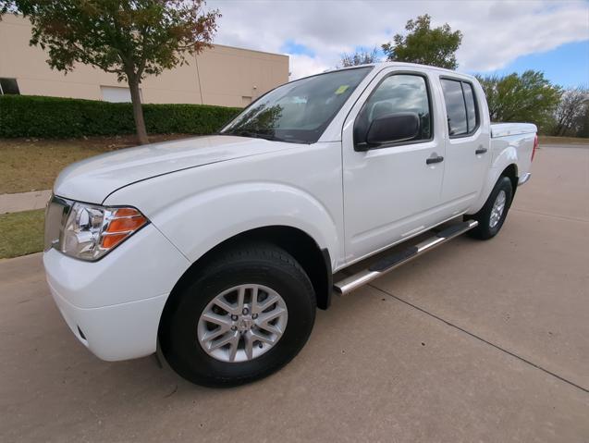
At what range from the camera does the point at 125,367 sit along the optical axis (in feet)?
6.73

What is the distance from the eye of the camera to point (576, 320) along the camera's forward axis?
245cm

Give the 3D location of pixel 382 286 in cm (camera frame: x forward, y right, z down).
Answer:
(301, 83, 61)

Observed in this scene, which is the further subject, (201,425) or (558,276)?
(558,276)

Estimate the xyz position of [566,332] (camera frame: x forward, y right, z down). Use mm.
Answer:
(2309, 1980, 808)

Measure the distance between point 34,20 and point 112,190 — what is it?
10661mm

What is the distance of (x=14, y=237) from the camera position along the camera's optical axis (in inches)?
155

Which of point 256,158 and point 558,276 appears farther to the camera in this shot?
point 558,276

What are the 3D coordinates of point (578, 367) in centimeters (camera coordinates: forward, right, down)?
(198, 177, 91)

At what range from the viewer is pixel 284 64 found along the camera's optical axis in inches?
1006

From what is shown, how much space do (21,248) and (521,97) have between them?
48.4m

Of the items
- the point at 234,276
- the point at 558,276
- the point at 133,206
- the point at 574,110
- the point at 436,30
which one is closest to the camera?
the point at 133,206

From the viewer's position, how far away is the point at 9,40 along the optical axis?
15.5m

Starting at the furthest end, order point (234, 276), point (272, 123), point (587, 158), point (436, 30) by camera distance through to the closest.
point (436, 30), point (587, 158), point (272, 123), point (234, 276)

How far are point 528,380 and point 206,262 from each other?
6.56 ft

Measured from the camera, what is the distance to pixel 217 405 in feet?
5.80

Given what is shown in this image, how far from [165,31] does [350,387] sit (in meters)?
10.2

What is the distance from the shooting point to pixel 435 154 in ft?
8.80

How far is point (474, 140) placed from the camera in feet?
10.5

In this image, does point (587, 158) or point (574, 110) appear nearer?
point (587, 158)

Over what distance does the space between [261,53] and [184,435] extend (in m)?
26.5

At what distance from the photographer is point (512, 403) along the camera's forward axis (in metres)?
1.73

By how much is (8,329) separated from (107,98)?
19.9 metres
